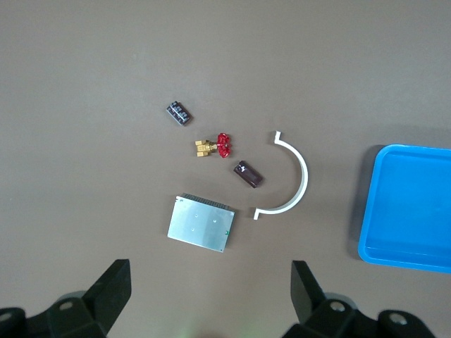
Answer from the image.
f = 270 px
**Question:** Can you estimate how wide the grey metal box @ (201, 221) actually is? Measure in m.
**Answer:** 0.129 m.

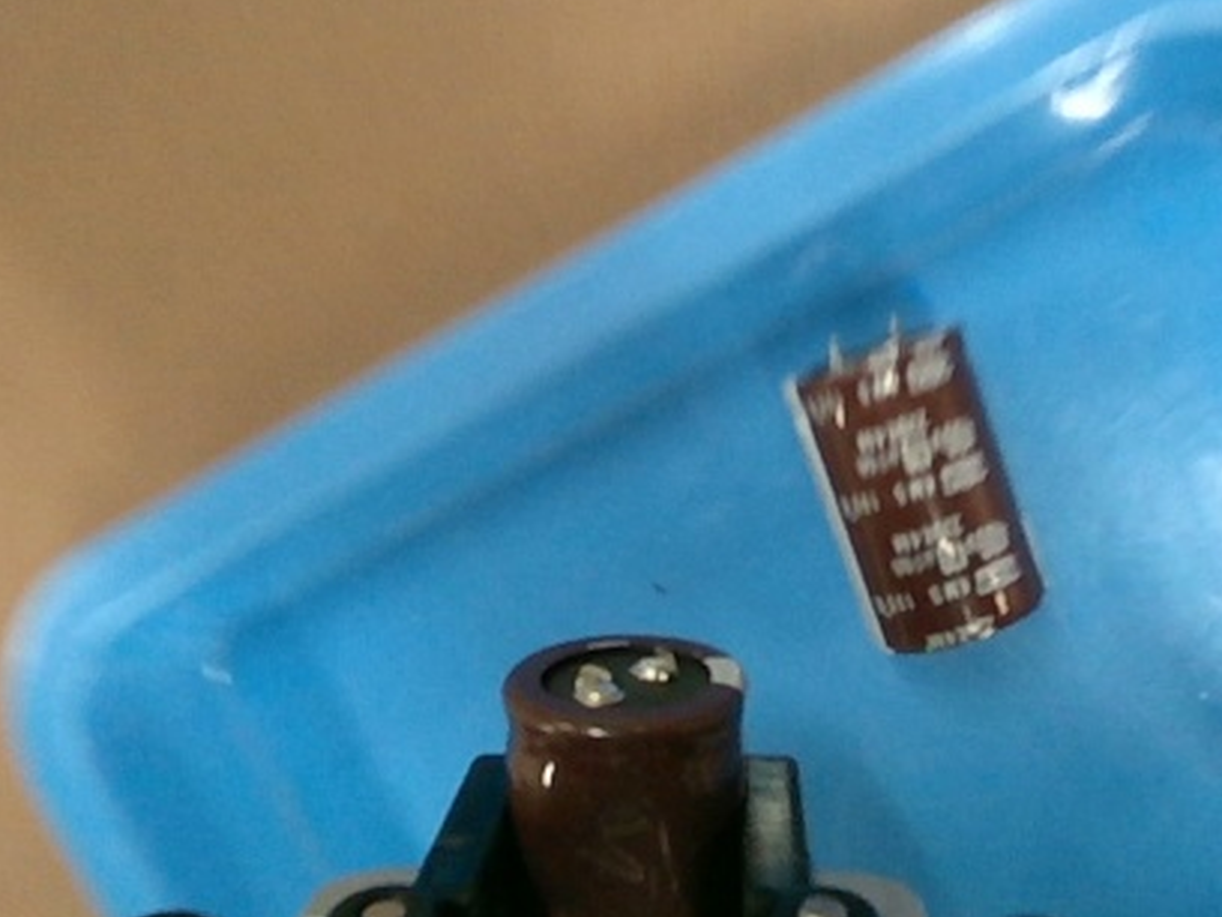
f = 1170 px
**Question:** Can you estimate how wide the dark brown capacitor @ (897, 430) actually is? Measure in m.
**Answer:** 0.027 m.

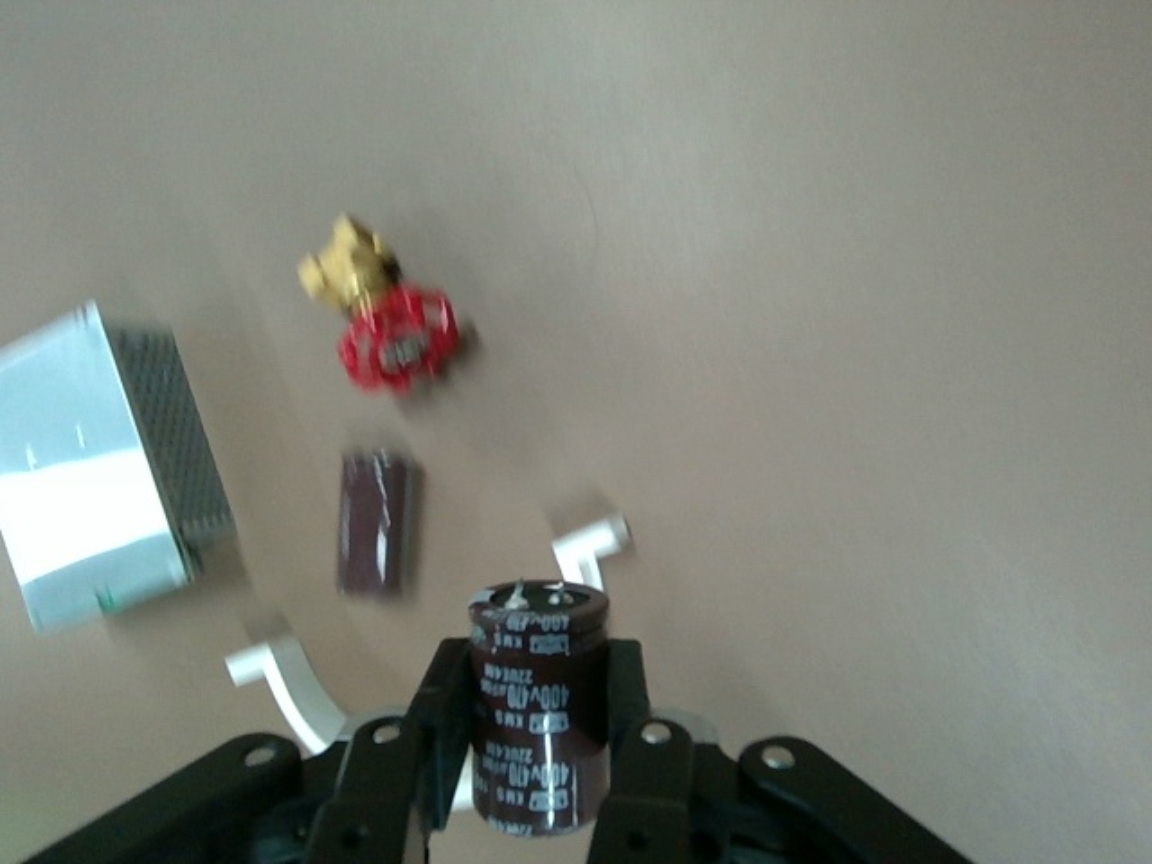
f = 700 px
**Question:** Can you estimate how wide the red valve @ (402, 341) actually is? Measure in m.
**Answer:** 0.050 m.

